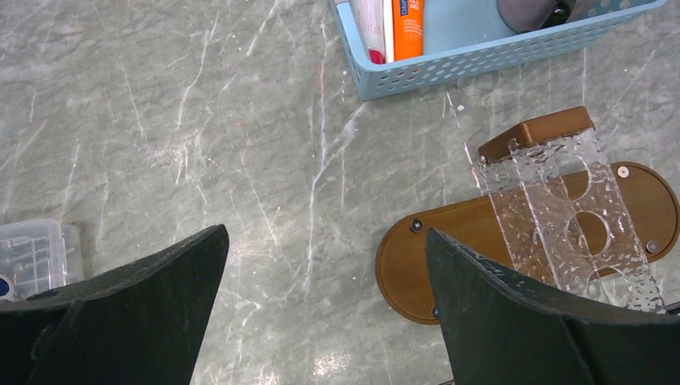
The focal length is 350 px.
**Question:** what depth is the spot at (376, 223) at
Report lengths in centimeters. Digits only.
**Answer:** 34.2

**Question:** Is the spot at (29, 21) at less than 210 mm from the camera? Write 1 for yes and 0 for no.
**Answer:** 0

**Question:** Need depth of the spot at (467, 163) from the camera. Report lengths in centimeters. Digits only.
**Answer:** 35.9

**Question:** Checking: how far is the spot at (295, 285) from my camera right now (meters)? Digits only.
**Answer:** 0.328

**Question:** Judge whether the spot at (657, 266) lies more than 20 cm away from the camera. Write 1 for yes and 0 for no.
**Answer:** 1

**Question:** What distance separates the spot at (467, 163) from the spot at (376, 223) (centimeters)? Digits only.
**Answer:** 11.5

